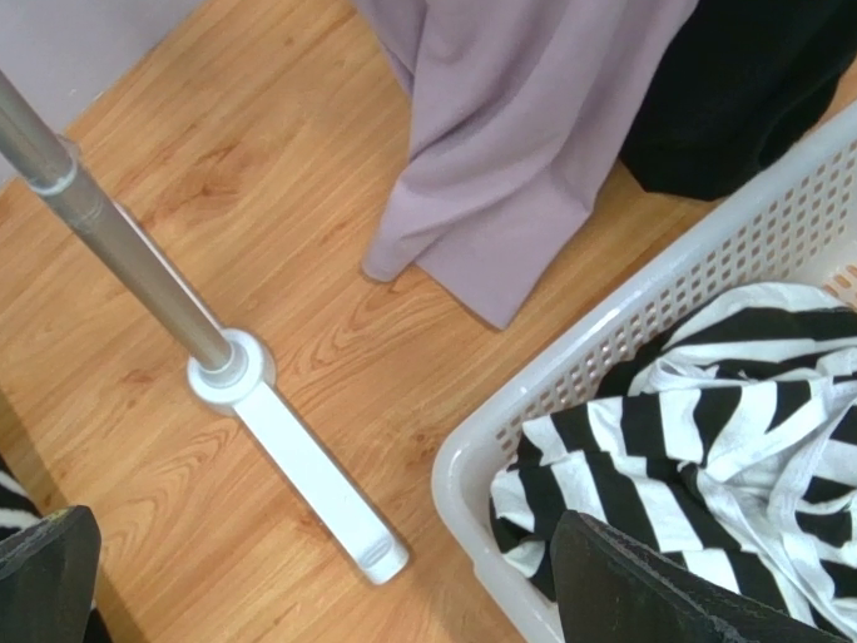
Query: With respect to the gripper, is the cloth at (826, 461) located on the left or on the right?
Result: Right, I think.
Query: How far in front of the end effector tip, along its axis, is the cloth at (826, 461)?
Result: Around 0.153 m forward.
